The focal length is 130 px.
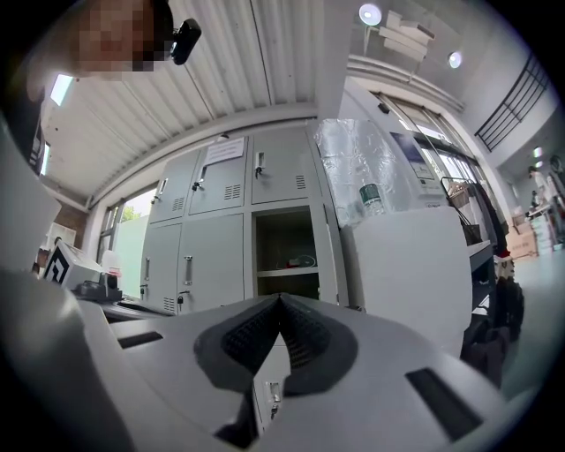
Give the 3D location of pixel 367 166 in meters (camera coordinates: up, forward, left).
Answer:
(0.256, 0.483, -0.359)

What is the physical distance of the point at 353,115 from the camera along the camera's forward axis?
4.098ft

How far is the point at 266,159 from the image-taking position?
53.9cm

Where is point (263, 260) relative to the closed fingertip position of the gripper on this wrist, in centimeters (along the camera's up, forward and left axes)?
(-8.9, 43.3, 7.4)

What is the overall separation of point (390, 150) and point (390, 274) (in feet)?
2.090

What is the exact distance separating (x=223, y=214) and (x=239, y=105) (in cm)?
154.4

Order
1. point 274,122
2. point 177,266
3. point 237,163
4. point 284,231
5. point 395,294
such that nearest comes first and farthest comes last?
point 395,294
point 177,266
point 237,163
point 284,231
point 274,122

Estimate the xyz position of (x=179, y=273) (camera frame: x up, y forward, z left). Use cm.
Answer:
(-17.9, 42.2, 39.7)

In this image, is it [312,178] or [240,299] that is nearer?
[240,299]

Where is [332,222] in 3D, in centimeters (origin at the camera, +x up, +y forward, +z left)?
(1.5, 42.3, -16.2)

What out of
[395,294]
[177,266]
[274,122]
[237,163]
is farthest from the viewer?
[274,122]

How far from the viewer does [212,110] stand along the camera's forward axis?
1163mm

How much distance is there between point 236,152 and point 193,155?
0.283m

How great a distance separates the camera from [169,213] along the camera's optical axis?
516 millimetres

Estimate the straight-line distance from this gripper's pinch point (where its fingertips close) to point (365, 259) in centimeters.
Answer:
34.4

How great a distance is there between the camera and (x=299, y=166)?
509mm

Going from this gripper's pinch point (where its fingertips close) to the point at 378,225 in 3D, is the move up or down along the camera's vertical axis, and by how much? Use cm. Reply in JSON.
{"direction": "up", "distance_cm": 5.6}

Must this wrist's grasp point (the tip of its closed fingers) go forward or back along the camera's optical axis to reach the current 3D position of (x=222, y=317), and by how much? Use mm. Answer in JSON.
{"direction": "back", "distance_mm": 48}

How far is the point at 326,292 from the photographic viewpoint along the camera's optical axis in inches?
14.11

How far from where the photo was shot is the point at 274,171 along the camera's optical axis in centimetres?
51.3

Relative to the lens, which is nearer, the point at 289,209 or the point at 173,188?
the point at 289,209

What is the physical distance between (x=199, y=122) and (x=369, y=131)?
1.853 metres

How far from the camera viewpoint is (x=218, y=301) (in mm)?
379

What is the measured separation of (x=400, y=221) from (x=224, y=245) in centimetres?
58.4

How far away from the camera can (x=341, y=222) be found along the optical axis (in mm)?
420

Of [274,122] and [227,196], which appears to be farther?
[274,122]

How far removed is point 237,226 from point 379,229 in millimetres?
462
